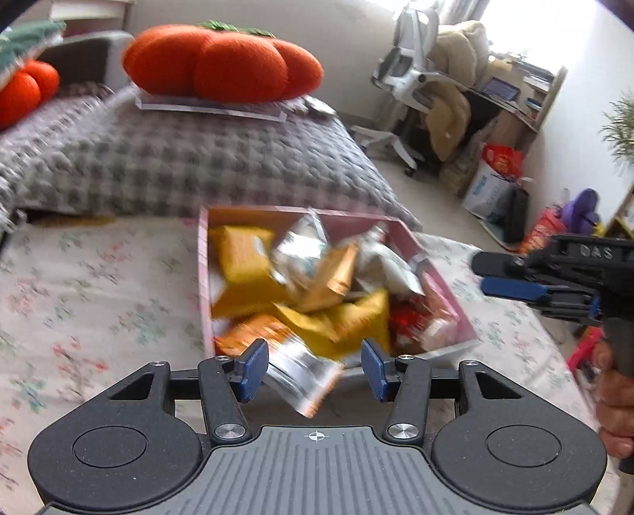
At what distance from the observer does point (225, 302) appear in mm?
223

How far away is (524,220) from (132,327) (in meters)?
1.842

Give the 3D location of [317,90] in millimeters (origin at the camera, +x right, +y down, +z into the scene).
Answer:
(5, -1353, 1878)

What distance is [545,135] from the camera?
1278 millimetres

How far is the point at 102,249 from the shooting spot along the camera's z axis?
0.810 feet

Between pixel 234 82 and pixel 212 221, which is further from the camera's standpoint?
pixel 234 82

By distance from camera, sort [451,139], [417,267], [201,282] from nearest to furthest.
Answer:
[201,282] < [417,267] < [451,139]

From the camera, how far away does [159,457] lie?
47 millimetres

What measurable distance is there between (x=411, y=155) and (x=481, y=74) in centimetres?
112.6

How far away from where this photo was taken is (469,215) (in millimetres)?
1569

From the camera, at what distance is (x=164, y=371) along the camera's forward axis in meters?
0.084

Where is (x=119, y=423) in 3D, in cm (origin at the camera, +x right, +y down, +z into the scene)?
(-4.9, 3.7, 5.4)

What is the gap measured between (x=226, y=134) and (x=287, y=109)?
0.748 ft

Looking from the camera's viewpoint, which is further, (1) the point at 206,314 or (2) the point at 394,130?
(2) the point at 394,130

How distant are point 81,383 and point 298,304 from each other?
18.8cm

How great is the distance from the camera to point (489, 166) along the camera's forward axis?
1.408 metres

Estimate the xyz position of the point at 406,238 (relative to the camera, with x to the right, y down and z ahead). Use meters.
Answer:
(0.114, -0.046, 0.366)

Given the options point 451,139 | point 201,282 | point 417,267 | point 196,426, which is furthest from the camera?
point 451,139

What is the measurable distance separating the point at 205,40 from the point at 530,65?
7.090 feet

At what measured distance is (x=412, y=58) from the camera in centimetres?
125.3

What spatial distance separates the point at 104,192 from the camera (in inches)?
10.48

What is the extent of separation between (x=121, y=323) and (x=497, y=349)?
16.78 inches

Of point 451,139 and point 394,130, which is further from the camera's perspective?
point 394,130
